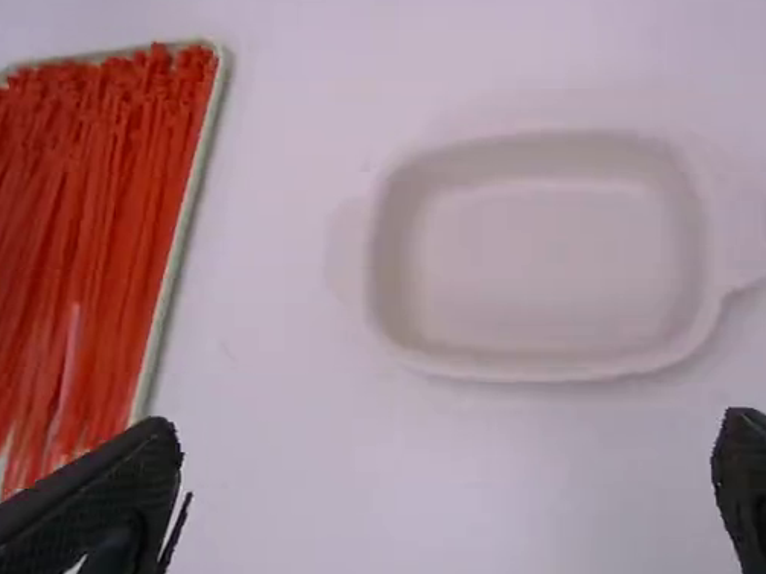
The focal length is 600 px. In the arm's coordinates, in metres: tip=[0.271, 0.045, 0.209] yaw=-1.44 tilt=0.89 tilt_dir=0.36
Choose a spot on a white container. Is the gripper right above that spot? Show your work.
White container: at (559, 255)
Going straight down, the gripper lands at: (578, 469)
Error right in the image ~ 0.000 m
Error up in the image ~ 0.120 m
Image right, in the arm's axes = (cos(yaw), sin(yaw)) = (cos(-1.44), sin(-1.44)) = (0.130, -0.991)
Image up, in the arm's axes = (-sin(yaw), cos(yaw)) = (0.991, 0.130)
Move = error right * image right + error up * image up = 0.000 * (0.130, -0.991) + 0.120 * (0.991, 0.130) = (0.119, 0.016) m
Goal = tip + move = (0.271, 0.045) + (0.119, 0.016) = (0.390, 0.061) m
Length of the move = sqrt(0.119**2 + 0.016**2) = 0.120 m
Lined up (within 0.02 m)? 0.120 >= 0.02, so no
